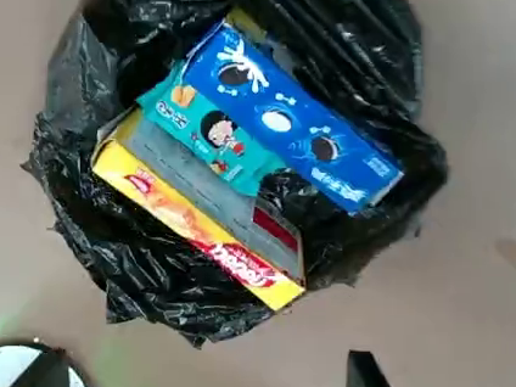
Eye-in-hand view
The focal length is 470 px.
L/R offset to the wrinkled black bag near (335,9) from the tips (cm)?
right by 7.4 centimeters
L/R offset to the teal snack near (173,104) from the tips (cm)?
left by 4.5 centimeters
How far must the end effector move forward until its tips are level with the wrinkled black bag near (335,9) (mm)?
193 millimeters
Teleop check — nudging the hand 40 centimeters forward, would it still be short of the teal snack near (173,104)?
no
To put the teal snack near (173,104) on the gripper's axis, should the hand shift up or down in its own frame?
up
